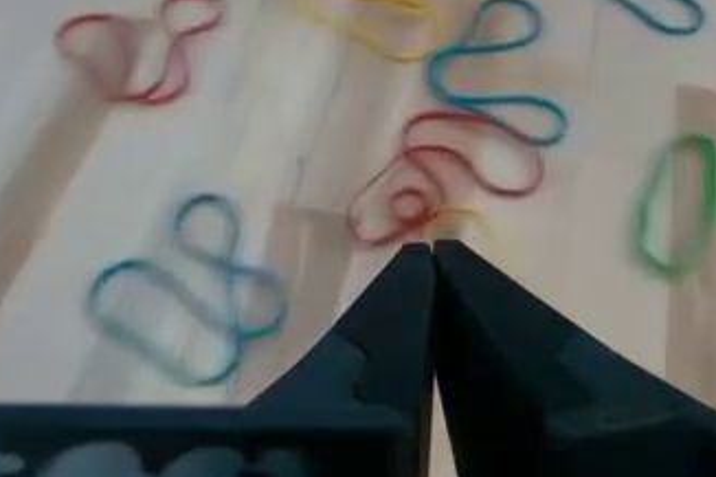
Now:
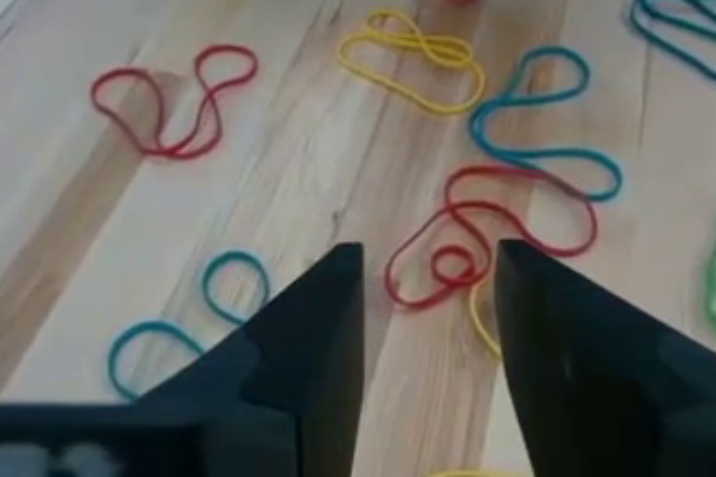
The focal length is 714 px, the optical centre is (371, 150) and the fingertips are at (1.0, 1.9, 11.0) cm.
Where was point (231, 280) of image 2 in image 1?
[204, 220]
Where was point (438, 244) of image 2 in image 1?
[396, 186]
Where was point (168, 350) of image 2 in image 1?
[147, 286]
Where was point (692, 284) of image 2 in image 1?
[627, 221]
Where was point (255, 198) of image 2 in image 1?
[224, 143]
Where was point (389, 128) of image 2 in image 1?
[351, 75]
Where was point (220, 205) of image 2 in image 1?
[190, 149]
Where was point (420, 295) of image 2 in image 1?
[379, 233]
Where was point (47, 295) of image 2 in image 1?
[24, 240]
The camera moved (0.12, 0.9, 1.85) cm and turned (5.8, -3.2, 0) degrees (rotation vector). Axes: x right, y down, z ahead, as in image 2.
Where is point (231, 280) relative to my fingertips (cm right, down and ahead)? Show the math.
In image 1: (204, 220)
Lens distortion: small
With the camera's turn undone = (204, 220) rotated by (-5.8, 3.2, 0) degrees = (243, 293)
Parallax in y = 293 - 280 = 13 px
Pixels from centre = 293 - 150 = 143 px
Depth = (focal length * move down - pixels from centre * move ahead) / parallax = (714 * 0.9 - 143 * 1.85) / 13 = (642.6 - 264.55) / 13 = 378.05 / 13 = 29.1 cm
Right of the camera = (x - centre x) * depth / focal length = (231 - 371) * 29.1 / 714 = -5.7 cm
Down from the camera = (y - centre y) * depth / focal length = (280 - 150) * 29.1 / 714 = 5.3 cm
From the fingertips = (right, down, depth) - fingertips = (-5.7, 5.3, 29.1) - (1.0, 1.9, 11.0) = (-6.7, 3.4, 18.1) cm
Between the fingers? no
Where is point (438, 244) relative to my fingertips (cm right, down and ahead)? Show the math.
In image 1: (396, 186)
Lens distortion: small
With the camera's turn undone = (396, 186) rotated by (-5.8, 3.2, 0) degrees = (437, 259)
Parallax in y = 259 - 244 = 15 px
Pixels from centre = 259 - 150 = 109 px
Depth = (focal length * move down - pixels from centre * move ahead) / parallax = (714 * 0.9 - 109 * 1.85) / 15 = (642.6 - 201.65) / 15 = 440.95 / 15 = 29.4 cm
Right of the camera = (x - centre x) * depth / focal length = (438 - 371) * 29.4 / 714 = 2.8 cm
Down from the camera = (y - centre y) * depth / focal length = (244 - 150) * 29.4 / 714 = 3.9 cm
From the fingertips = (right, down, depth) - fingertips = (2.8, 3.9, 29.4) - (1.0, 1.9, 11.0) = (1.8, 2.0, 18.4) cm
Between the fingers? no
